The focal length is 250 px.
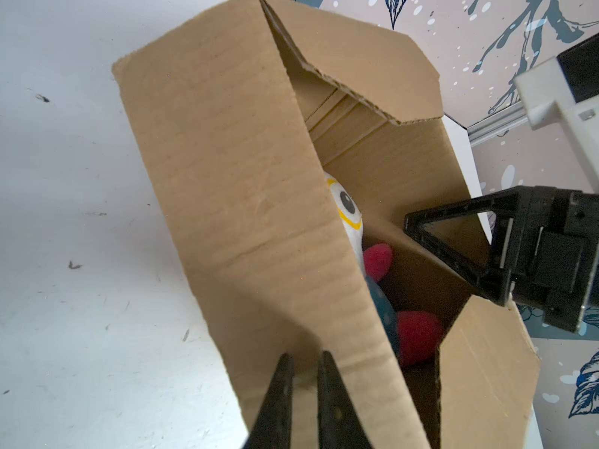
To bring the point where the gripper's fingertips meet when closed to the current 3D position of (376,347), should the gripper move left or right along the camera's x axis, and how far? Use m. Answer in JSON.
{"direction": "right", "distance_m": 0.027}

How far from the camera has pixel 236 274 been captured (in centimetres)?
9.8

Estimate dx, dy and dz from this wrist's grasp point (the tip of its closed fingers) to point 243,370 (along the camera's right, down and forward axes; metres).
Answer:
(-0.023, 0.004, 0.005)

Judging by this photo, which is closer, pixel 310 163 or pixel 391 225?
pixel 310 163

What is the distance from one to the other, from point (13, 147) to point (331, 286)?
0.744ft

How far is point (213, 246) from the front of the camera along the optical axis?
0.323 feet

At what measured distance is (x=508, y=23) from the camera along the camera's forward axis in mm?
452

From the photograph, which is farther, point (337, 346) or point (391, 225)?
point (391, 225)

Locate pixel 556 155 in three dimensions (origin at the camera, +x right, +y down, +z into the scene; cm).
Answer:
(60.1, -15.1, 57.4)

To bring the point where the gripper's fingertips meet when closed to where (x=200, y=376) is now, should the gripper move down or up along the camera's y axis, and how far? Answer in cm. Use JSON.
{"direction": "down", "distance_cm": 6.1}

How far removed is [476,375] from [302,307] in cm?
11.2

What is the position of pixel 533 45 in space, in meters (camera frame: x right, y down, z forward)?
(0.474, -0.339, 0.492)

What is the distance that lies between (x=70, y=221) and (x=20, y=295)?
48mm

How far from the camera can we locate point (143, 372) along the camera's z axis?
0.594ft

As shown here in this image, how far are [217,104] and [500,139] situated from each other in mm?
839

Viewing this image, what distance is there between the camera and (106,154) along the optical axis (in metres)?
0.198

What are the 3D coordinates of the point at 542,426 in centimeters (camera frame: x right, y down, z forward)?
(53.4, 41.5, 55.2)

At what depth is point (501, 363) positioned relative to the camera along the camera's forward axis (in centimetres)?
15.1

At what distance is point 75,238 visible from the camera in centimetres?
17.7

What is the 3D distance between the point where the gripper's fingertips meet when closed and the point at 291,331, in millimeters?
12

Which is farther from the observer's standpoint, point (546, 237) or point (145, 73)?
point (546, 237)

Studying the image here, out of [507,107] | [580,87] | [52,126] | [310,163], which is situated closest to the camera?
[310,163]

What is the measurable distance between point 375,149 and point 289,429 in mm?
198

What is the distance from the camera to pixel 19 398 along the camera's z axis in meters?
0.148

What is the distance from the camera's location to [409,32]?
46.6cm

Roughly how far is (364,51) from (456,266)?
0.477ft

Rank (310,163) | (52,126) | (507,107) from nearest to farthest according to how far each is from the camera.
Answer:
(310,163) → (52,126) → (507,107)
